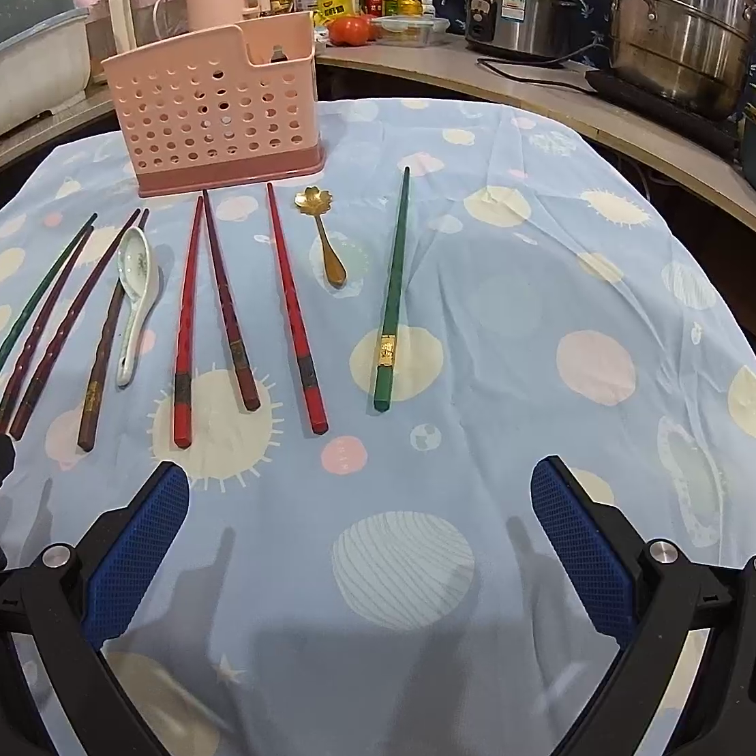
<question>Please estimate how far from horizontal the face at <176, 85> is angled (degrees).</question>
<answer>90</answer>
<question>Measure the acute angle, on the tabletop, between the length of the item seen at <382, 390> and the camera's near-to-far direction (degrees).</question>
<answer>7</answer>
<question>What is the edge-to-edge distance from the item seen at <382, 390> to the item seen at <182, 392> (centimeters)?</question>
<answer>8.5</answer>
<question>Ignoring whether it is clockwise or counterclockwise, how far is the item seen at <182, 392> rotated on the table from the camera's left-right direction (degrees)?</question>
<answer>77</answer>
